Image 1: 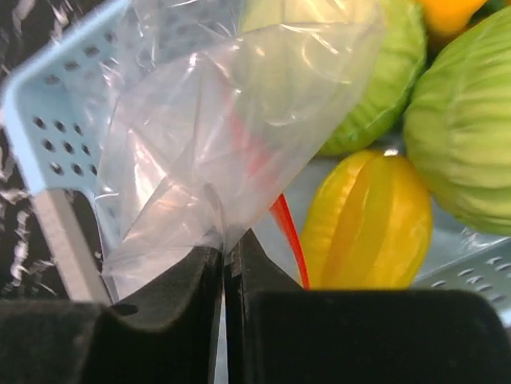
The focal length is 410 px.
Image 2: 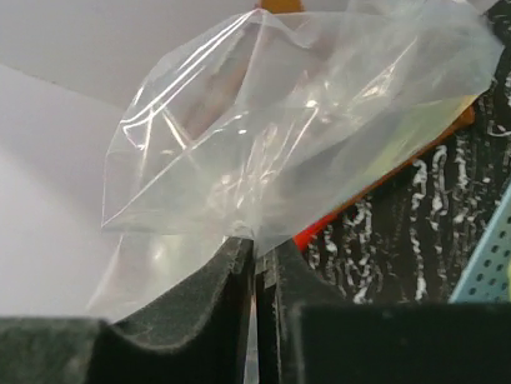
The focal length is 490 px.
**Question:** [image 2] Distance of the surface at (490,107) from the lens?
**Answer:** 23.3 inches.

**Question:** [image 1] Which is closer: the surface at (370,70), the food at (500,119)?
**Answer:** The food at (500,119).

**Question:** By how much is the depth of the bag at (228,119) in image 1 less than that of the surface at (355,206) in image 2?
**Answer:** 25.2 inches.

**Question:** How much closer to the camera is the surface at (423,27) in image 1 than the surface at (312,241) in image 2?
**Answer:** 27.9 inches.

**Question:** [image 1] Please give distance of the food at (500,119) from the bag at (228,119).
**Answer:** 3.9 inches.

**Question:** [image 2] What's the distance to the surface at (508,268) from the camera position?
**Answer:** 16.0 inches.

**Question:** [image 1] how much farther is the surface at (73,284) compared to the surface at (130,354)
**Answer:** 6.3 inches.

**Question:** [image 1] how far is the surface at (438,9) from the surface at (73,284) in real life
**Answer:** 8.6 inches.

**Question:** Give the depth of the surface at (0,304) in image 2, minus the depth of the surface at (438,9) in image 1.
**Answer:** 22.9 inches.

